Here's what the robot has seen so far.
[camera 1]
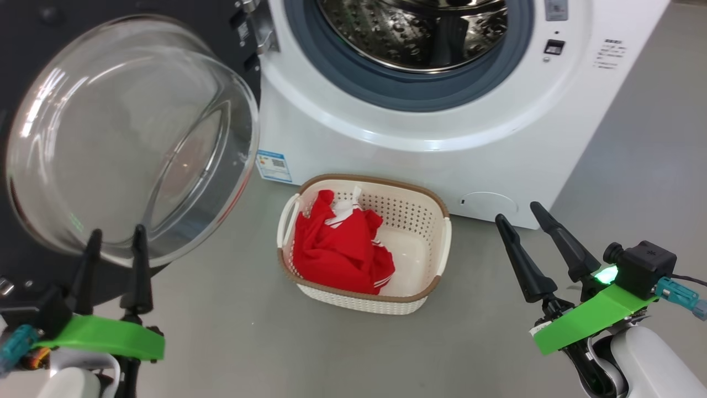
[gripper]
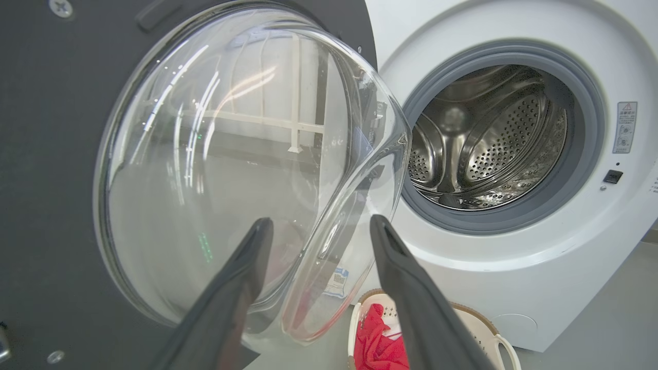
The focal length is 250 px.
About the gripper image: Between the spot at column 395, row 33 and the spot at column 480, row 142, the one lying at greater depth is the spot at column 480, row 142.
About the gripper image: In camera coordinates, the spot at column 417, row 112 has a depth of 15.8 inches.
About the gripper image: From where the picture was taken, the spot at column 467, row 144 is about 27.5 inches away.
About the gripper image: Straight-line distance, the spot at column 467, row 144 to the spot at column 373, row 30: 19.2 inches.
